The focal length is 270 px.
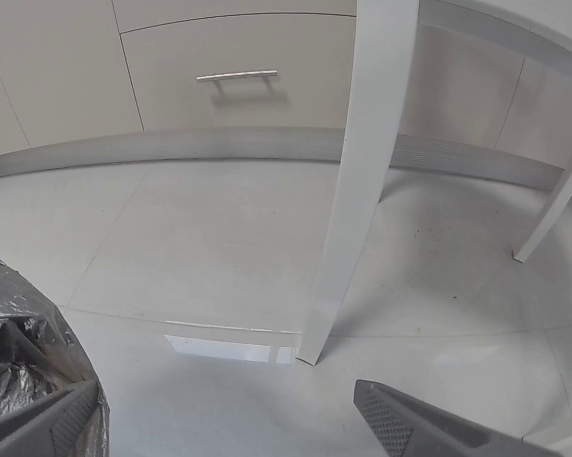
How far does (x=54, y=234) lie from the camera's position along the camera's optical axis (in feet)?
1.437

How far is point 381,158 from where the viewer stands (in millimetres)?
141

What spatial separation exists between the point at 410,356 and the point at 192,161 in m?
0.630

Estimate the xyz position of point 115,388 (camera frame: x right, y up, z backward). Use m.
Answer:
(-0.202, -0.198, -0.253)

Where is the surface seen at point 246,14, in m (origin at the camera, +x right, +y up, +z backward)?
(-0.052, 0.386, -0.417)

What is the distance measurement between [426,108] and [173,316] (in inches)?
24.47

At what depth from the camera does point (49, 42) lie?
1.223ft

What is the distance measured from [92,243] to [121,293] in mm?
156

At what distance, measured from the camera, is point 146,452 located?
0.208m

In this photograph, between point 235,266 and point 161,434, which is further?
point 235,266

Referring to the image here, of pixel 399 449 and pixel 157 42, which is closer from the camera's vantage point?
pixel 399 449

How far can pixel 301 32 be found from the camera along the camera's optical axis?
44.4 centimetres

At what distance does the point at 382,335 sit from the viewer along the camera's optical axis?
35.2cm

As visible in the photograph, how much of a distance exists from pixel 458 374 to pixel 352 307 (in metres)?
0.176

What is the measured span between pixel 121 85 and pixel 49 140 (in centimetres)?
28.4

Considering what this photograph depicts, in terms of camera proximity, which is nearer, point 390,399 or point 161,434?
point 390,399

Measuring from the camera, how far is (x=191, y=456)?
0.706ft

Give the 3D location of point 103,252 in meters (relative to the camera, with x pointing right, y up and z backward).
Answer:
(-0.328, -0.040, -0.415)

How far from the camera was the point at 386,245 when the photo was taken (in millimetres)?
482

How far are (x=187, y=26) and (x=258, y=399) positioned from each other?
60.9 centimetres

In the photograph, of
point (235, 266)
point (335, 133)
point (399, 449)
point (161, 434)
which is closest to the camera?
point (399, 449)

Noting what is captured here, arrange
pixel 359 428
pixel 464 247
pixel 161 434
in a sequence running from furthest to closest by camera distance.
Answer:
pixel 464 247, pixel 359 428, pixel 161 434

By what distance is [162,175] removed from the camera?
0.616 meters
